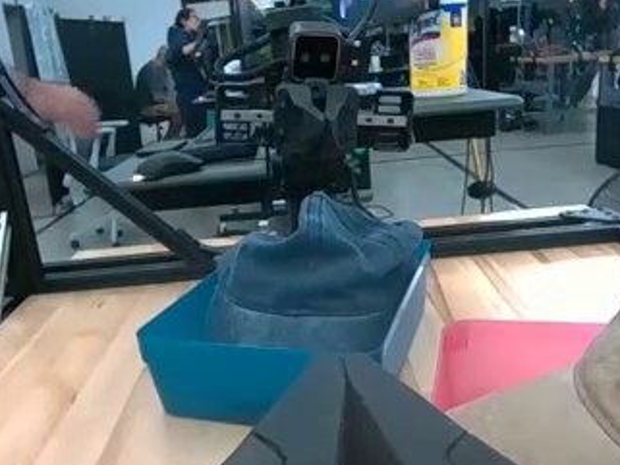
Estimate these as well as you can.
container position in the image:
(x=437, y=41)
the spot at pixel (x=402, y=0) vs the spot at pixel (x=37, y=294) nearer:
The spot at pixel (x=37, y=294)
